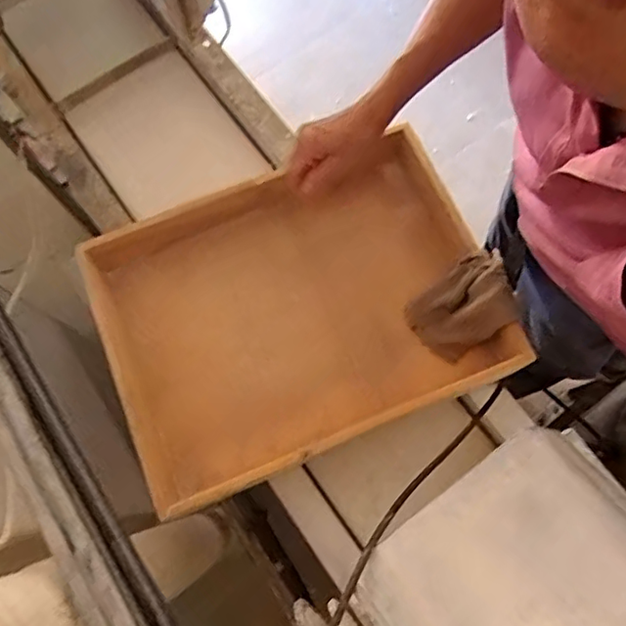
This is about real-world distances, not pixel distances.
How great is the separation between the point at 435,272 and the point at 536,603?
477 mm

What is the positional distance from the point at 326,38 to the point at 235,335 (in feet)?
4.296

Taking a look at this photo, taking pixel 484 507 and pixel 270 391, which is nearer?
pixel 484 507

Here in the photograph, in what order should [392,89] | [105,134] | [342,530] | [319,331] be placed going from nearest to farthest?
[392,89]
[342,530]
[319,331]
[105,134]

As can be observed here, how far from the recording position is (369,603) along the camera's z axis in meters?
0.584

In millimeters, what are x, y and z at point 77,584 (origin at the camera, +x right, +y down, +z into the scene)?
(-204, 235, 495)

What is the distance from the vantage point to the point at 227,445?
31.67 inches

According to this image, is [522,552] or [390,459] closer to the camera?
[522,552]

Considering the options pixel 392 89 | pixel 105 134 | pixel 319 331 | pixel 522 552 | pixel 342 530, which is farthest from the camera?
pixel 105 134

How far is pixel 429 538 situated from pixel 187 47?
886mm

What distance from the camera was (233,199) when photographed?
2.790ft

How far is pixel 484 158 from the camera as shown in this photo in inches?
66.40

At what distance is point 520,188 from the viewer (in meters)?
0.534

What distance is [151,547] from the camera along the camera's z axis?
903 millimetres

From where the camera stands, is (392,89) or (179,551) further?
(179,551)

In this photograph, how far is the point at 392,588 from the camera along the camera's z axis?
0.588m

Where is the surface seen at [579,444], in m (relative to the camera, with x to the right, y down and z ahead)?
(0.287, 0.142, 0.616)

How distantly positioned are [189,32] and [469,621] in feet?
3.126

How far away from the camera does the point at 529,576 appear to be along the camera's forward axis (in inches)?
22.27

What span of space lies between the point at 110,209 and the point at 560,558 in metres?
0.790

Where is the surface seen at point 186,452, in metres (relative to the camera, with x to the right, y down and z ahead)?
(-0.175, 0.193, 0.790)

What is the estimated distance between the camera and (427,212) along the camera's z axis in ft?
2.915

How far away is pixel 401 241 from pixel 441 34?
33.1cm
